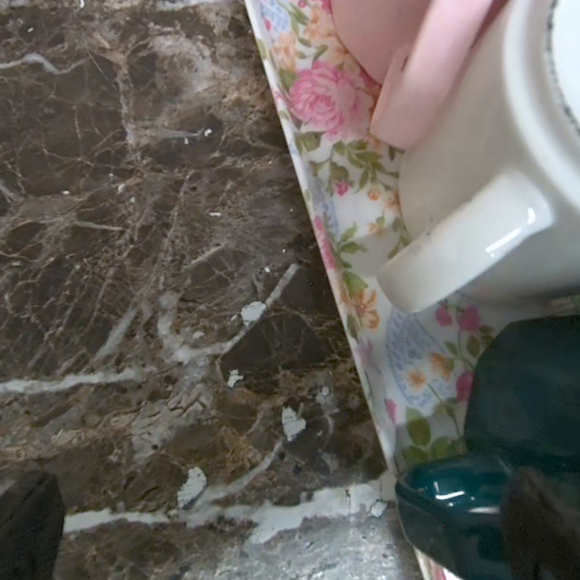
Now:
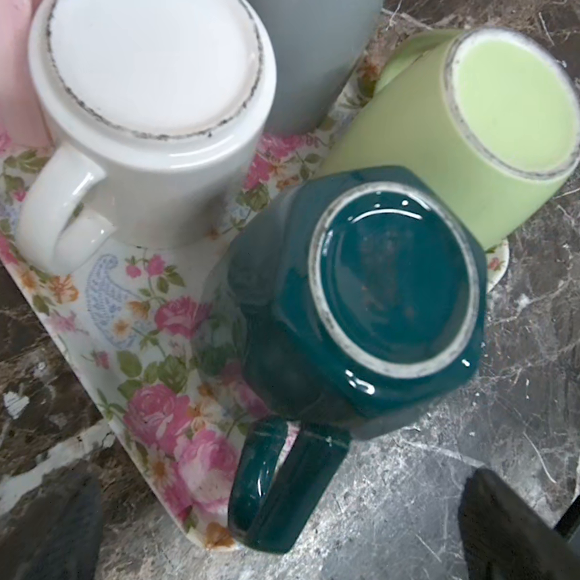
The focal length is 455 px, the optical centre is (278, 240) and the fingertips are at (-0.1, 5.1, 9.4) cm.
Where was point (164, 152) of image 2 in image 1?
out of view
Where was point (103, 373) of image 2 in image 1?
[393, 429]
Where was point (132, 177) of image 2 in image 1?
out of view
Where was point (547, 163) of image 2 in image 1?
out of view
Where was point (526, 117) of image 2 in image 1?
out of view
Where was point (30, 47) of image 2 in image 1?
[507, 38]
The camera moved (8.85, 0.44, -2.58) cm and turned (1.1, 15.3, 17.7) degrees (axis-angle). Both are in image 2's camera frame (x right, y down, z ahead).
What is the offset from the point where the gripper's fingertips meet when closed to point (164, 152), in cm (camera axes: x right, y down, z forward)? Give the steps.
Match in image 1: out of view, so can't triangulate
Depth by eye ≈ 14.4 cm
Right of the camera ≈ -3.6 cm
Down from the camera ≈ -2.6 cm
From the fingertips = (right, down, depth) - fingertips = (-3.6, -2.6, 14.4) - (-0.1, 5.1, 9.4) = (-3.5, -7.7, 5.0) cm
If I closed now, would that point be between the fingertips? no
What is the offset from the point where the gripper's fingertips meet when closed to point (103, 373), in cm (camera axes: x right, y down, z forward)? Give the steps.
Match in image 1: (393, 429)
Lens distortion: small
Without the rotation = (393, 429) rotated by (-1.1, -15.3, -17.7) degrees = (322, 406)
Shift in x = 322 - 103 = 219 px
Pixels from centre = 322 - 278 = 44 px
Depth = (focal length * move right - pixels from centre * move ahead) / shift = (455 * 8.85 - 44 * (-2.58)) / 219 = (4026.75 - (-113.52)) / 219 = 4140.27 / 219 = 18.9 cm
Right of the camera ≈ -7.3 cm
Down from the camera ≈ 5.2 cm
From the fingertips = (right, down, depth) - fingertips = (-7.3, 5.2, 18.9) - (-0.1, 5.1, 9.4) = (-7.2, 0.1, 9.5) cm
If I closed now, would that point be between the fingertips? no
